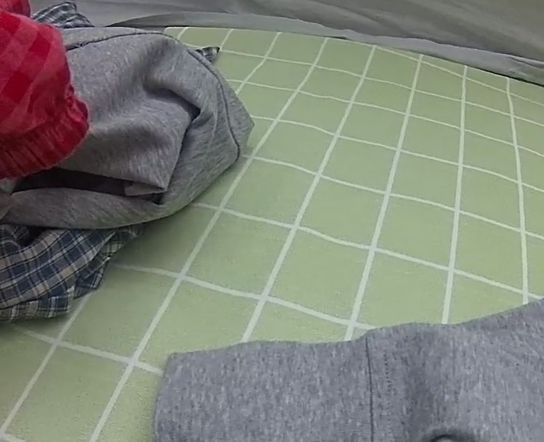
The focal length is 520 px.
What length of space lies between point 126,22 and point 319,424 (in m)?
0.450

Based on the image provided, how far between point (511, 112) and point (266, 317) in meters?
0.267

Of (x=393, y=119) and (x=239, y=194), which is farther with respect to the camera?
(x=393, y=119)

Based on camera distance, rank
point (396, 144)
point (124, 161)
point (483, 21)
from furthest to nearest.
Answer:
point (483, 21), point (396, 144), point (124, 161)

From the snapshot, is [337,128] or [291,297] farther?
[337,128]

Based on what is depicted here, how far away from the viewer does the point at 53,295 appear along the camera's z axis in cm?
19.5

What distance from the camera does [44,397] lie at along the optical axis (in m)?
0.176

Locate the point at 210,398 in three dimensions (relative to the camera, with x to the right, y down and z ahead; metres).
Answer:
(-0.020, 0.057, 0.159)

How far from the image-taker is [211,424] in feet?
0.498

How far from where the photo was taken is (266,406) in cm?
15.7

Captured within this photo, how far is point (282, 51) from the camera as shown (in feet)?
1.306

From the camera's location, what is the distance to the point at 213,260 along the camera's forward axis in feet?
0.750

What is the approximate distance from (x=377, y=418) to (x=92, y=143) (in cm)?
14.9

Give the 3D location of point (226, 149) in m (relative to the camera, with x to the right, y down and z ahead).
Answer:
(-0.023, -0.037, 0.261)

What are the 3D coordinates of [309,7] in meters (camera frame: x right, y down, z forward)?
(0.033, -0.196, 0.440)

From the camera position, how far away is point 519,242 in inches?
9.72

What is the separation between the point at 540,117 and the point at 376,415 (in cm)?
30.2

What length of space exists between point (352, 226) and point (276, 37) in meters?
0.227

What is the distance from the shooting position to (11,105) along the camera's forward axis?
0.138m

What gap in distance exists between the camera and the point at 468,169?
0.292 m

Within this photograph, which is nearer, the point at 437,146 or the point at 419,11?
the point at 437,146

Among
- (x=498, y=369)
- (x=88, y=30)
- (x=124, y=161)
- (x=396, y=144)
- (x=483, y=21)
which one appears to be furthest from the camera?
(x=483, y=21)

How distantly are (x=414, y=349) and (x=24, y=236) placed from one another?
0.526 ft
